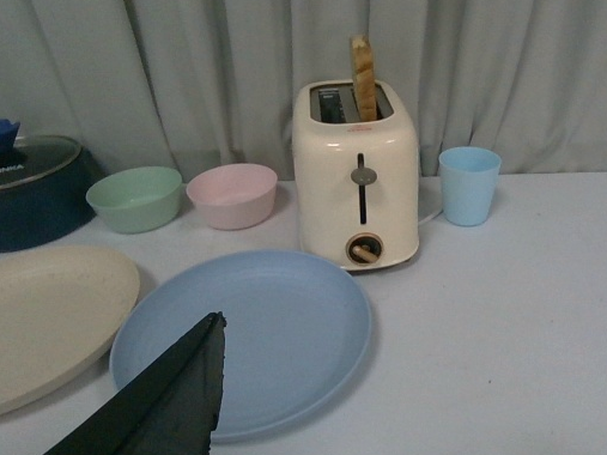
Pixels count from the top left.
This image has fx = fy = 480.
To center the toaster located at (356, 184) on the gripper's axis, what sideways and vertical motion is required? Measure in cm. 1.5 cm left / 14.4 cm down
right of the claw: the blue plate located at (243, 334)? nope
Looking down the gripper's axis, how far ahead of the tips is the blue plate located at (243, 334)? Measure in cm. 25.7 cm
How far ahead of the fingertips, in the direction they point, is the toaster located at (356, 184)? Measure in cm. 34.0 cm
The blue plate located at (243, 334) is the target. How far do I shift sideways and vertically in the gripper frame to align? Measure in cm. 12.2 cm left / 26.2 cm down
